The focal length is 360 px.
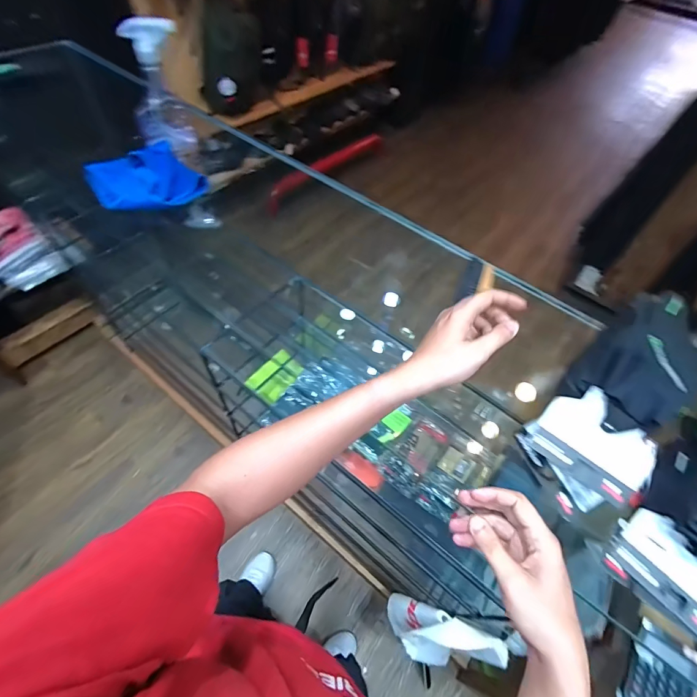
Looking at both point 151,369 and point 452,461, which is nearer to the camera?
point 452,461

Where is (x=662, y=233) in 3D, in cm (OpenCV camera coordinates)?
(154.8, -56.6, 178.6)

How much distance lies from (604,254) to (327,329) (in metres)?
1.851

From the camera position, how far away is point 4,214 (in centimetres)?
129.4

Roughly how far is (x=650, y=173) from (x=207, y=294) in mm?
2381

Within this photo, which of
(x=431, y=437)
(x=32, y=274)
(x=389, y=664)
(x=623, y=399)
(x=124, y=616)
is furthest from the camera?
(x=32, y=274)

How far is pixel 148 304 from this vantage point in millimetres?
1646

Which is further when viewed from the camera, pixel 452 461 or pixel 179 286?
pixel 179 286

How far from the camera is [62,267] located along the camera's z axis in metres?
1.388

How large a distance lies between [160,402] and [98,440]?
27.8 centimetres

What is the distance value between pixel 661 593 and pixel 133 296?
1.815 m

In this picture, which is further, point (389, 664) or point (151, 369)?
point (151, 369)

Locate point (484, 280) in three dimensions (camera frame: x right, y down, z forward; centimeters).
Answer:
(21.2, -10.6, 56.4)

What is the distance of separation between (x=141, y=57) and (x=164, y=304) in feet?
4.021

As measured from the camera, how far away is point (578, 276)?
2282mm

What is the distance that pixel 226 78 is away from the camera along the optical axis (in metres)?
1.675

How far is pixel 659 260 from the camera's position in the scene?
5.985 feet

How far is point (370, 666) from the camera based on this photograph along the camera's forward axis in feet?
3.991

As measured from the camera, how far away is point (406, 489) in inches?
36.95

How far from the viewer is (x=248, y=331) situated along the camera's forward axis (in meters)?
1.422

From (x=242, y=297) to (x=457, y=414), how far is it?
4.773ft

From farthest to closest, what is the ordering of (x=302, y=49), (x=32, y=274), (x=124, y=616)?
(x=302, y=49) → (x=32, y=274) → (x=124, y=616)

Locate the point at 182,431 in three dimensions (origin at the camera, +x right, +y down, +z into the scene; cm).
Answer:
(-77.8, 39.0, 170.1)
